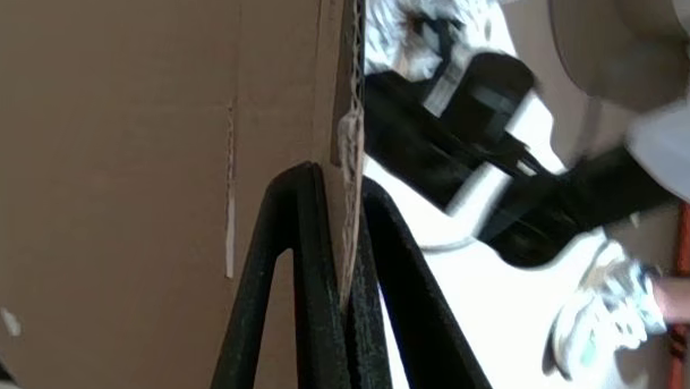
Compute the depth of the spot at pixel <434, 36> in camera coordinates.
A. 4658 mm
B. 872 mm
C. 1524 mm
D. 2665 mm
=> B
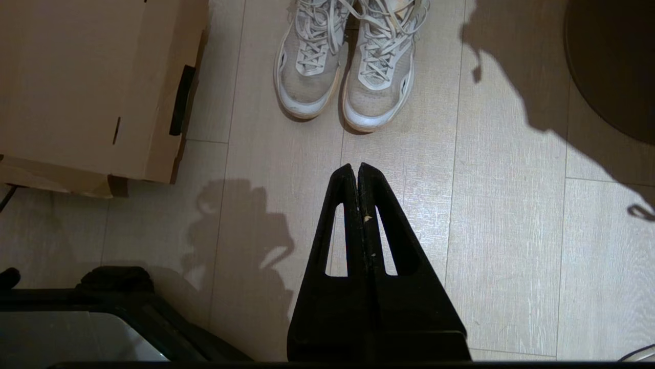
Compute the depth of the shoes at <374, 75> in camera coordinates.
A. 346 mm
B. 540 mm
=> B
